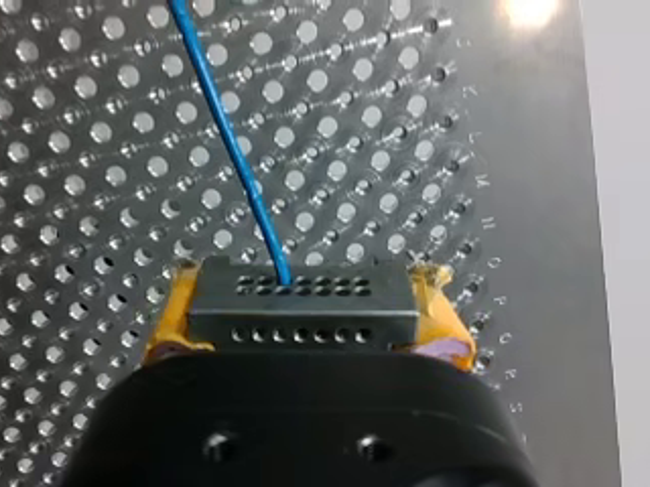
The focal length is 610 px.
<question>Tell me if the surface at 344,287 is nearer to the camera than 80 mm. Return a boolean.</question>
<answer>False</answer>
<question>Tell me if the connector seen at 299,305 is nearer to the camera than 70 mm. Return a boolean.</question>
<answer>False</answer>
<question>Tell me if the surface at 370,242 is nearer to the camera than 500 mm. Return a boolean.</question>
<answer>True</answer>
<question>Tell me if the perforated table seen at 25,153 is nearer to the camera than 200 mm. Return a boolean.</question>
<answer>False</answer>
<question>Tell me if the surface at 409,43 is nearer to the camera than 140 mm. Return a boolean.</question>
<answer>False</answer>
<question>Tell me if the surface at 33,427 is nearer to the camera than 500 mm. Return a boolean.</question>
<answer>True</answer>
